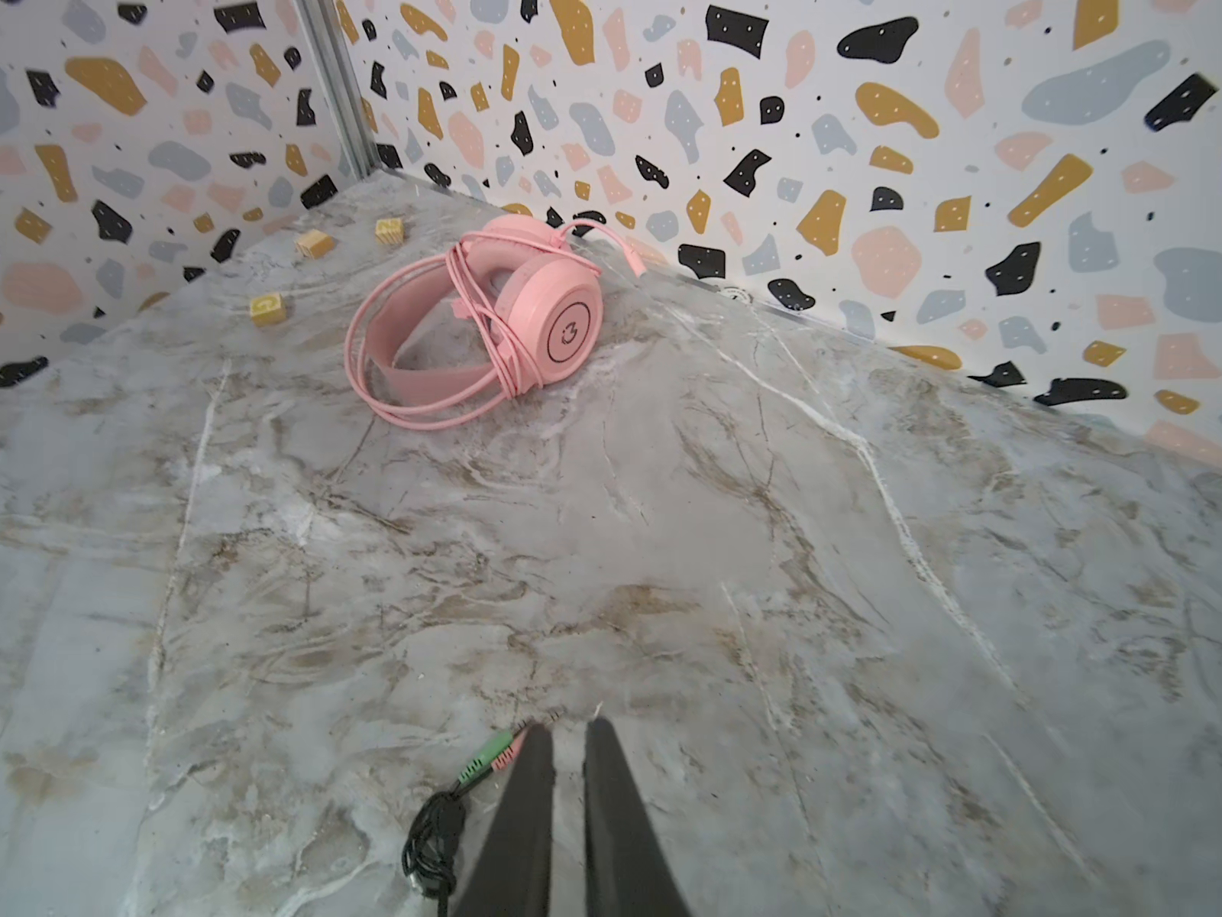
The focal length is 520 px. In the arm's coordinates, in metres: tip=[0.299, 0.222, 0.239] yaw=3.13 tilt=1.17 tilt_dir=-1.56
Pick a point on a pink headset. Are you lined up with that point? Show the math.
Pink headset: at (483, 318)
Going straight down, the gripper lands at: (589, 861)
Offset right in the picture ≈ -0.075 m
Offset up in the picture ≈ 0.327 m
Picture right, in the arm's axes = (cos(yaw), sin(yaw)) = (cos(3.13), sin(3.13)) = (-1.000, 0.012)
Picture up, in the arm's axes = (-sin(yaw), cos(yaw)) = (-0.012, -1.000)
Move = offset right * picture right + offset up * picture up = -0.075 * (-1.000, 0.012) + 0.327 * (-0.012, -1.000) = (0.071, -0.328) m
Target = tip + move = (0.299, 0.222) + (0.071, -0.328) = (0.370, -0.106) m
Length of the move = sqrt(0.071^2 + (-0.328)^2) = 0.336 m
Lined up (within 0.02 m)? 0.336 >= 0.02, so no
